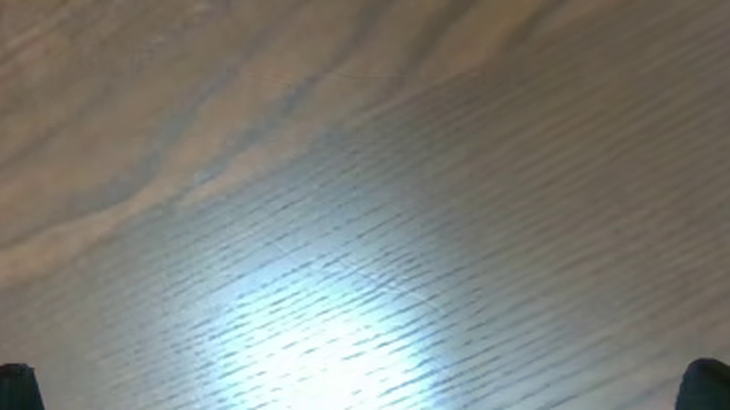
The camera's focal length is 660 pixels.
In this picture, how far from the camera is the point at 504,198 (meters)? 0.254 meters
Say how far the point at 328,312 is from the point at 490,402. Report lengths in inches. 3.1 inches
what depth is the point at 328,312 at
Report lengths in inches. 10.9 inches
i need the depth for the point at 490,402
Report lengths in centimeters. 28.5 centimeters
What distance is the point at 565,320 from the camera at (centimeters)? 26.9 centimeters
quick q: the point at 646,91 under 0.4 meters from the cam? yep
